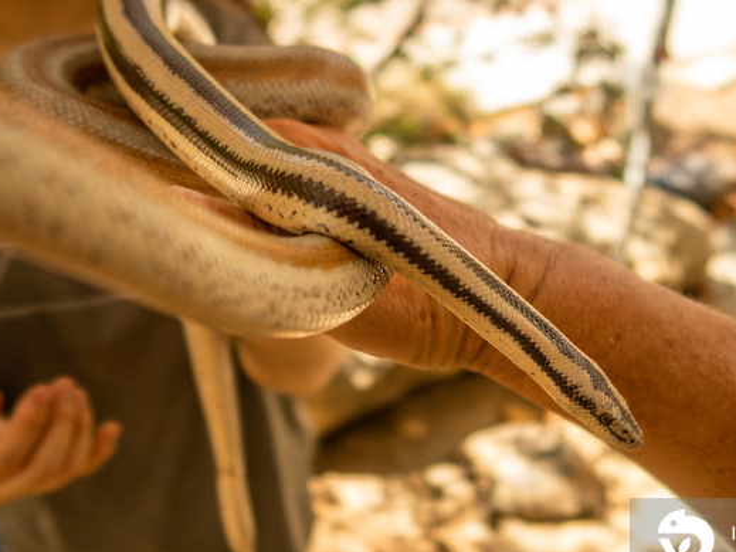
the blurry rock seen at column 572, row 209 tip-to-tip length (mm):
450
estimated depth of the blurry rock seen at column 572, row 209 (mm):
958
